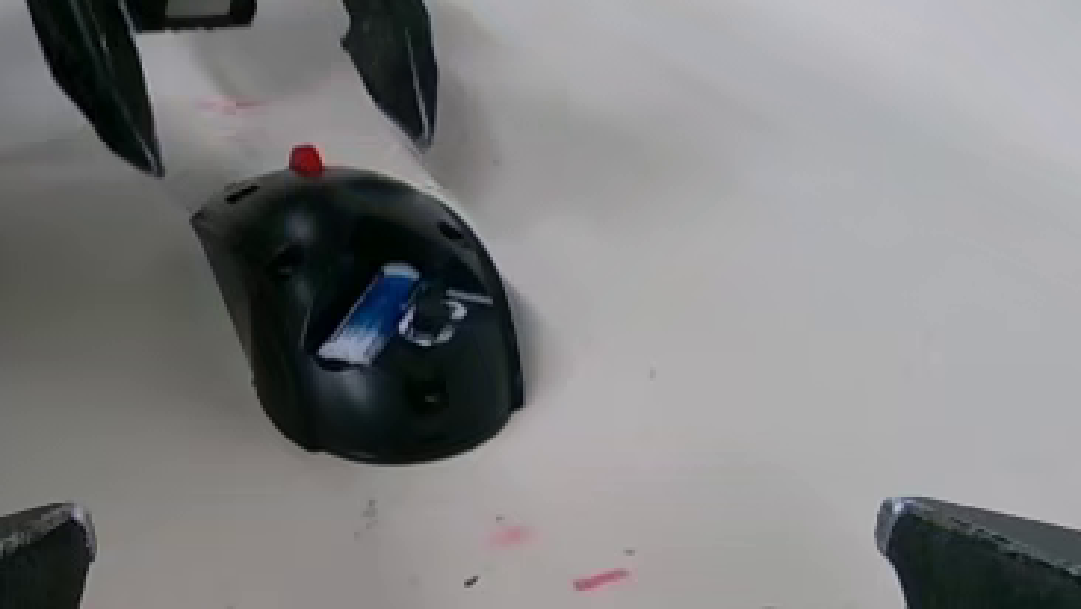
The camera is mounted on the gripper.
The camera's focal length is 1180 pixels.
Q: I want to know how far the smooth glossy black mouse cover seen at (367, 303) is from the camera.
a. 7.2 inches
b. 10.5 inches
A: b
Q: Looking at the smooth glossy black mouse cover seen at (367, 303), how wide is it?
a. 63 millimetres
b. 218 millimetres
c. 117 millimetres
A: a
